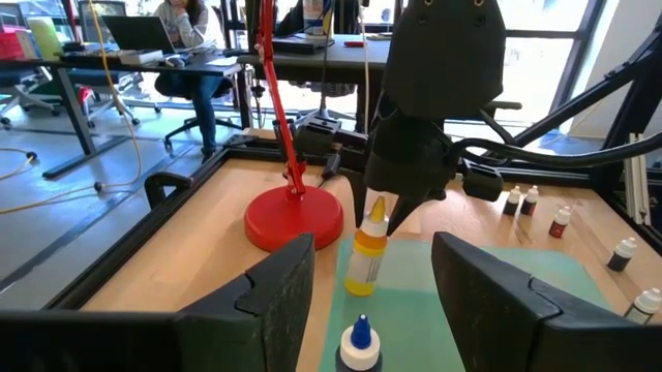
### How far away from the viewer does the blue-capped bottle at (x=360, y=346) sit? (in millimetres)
228 mm

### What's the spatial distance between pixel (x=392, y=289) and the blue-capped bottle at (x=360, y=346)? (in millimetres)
183 mm

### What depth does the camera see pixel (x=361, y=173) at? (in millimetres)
304 mm

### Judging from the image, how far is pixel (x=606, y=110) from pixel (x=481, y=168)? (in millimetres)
3225 mm

